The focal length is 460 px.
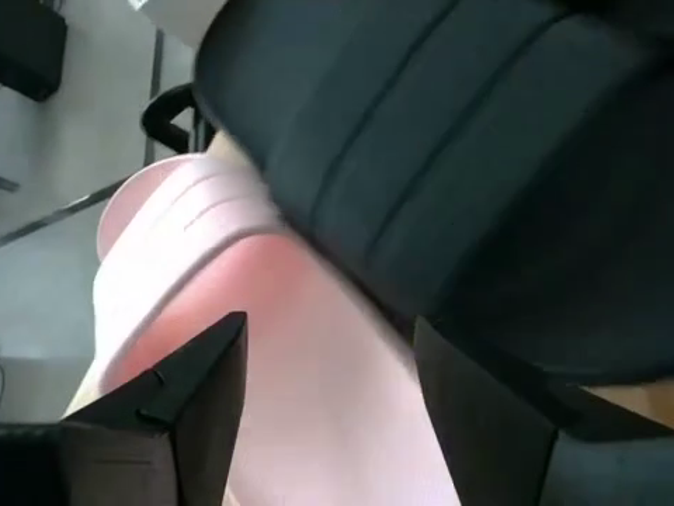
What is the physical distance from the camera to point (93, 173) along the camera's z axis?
2.412 m

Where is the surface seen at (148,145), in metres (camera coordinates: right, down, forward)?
(-0.936, -0.533, 2.184)

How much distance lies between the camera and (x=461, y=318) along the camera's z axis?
0.174m

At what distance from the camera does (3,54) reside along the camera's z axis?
2622mm

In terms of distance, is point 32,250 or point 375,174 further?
point 32,250

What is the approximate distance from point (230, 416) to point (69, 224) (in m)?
2.780

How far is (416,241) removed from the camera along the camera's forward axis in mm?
173

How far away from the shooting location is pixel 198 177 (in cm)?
18.7

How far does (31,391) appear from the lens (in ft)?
7.390

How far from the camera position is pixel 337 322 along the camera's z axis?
0.194 metres

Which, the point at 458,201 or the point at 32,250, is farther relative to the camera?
the point at 32,250

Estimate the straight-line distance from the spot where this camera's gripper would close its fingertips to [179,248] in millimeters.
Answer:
80

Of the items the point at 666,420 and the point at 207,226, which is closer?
the point at 207,226

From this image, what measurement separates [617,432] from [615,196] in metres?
0.126

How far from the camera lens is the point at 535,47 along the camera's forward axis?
16.5cm

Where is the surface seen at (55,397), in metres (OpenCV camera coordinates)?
(-1.394, 0.714, 2.124)

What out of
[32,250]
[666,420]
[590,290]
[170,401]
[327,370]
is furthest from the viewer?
[32,250]

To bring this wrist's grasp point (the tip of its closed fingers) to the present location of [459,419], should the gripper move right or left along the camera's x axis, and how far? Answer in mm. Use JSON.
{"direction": "right", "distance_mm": 22}

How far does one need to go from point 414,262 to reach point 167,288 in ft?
0.294

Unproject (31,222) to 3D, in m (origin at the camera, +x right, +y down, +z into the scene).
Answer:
(-1.904, -0.189, 2.673)

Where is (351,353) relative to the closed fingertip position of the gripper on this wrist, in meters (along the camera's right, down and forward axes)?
(0.005, 0.022, 0.081)

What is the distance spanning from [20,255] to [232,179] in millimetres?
3141

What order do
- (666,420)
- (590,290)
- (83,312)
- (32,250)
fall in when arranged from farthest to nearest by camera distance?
(32,250), (83,312), (666,420), (590,290)

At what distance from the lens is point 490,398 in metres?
0.075

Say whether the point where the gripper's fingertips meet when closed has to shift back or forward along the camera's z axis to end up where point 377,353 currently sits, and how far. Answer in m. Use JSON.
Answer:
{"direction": "forward", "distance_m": 0.075}

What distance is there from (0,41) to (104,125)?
0.972 meters
